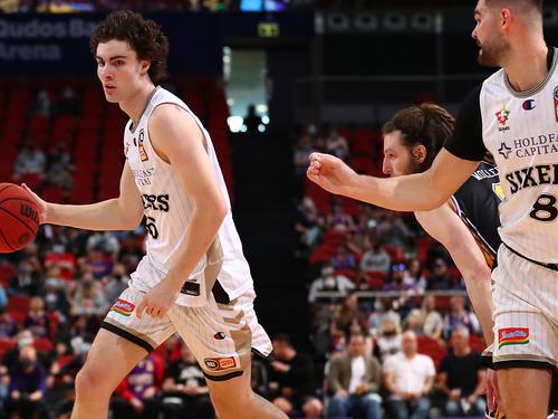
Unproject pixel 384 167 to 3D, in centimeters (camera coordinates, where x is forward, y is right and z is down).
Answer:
(553, 53, -21)

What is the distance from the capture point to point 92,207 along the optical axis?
5980 mm

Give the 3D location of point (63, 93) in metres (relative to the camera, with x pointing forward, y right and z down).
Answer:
(22.86, -4.42, -2.38)

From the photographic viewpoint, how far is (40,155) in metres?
20.3

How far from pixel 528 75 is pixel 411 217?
13849 mm

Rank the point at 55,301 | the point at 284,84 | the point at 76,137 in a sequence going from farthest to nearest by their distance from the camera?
the point at 284,84 > the point at 76,137 > the point at 55,301

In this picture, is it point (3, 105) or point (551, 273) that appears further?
point (3, 105)

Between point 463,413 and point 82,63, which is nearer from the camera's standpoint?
point 463,413

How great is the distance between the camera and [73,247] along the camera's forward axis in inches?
680

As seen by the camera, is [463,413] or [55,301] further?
[55,301]

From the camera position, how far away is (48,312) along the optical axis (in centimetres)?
1492

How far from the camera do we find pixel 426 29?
2329 centimetres

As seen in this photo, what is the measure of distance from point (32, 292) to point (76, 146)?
5488 mm

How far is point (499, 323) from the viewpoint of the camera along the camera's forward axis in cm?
456

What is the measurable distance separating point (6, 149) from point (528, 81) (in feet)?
57.7

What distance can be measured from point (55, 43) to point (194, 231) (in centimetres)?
1718

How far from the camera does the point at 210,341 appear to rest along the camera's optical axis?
5470mm

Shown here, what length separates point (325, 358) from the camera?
46.6 ft

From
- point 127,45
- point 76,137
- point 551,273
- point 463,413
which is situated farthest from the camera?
point 76,137

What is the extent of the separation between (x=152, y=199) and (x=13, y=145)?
1631cm

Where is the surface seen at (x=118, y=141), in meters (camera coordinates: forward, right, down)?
(20.78, -2.98, -1.27)

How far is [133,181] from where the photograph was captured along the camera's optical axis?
5.91 meters

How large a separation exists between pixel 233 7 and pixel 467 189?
1638cm
